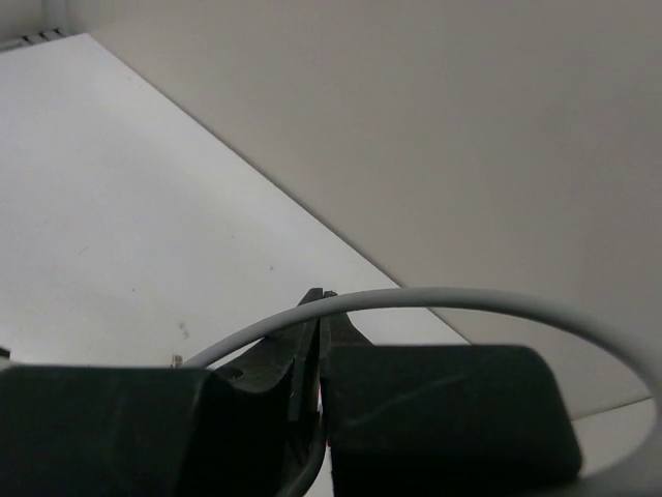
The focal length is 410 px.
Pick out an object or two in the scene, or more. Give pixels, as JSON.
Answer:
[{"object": "cable", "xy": [434, 297]}]

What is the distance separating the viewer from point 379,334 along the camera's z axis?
2.189 ft

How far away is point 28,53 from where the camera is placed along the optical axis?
2.237 feet

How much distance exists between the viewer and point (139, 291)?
547 millimetres

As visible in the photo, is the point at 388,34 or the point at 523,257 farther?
the point at 523,257

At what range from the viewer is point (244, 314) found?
1.945 ft

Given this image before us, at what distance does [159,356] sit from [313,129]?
392mm

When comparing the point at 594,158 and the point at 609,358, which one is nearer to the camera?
the point at 594,158

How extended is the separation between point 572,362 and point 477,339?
5.97 inches

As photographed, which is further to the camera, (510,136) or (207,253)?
(207,253)

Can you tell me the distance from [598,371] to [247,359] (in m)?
0.71

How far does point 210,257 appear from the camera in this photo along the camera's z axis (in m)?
0.62

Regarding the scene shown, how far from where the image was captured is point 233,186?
70.9 cm

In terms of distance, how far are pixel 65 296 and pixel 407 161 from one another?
485 millimetres

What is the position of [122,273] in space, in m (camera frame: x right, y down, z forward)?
(-0.297, 0.039, 0.550)

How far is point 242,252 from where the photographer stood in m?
0.65

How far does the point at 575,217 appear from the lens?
507 millimetres

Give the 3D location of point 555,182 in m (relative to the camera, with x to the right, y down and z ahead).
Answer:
(0.265, -0.077, 0.494)
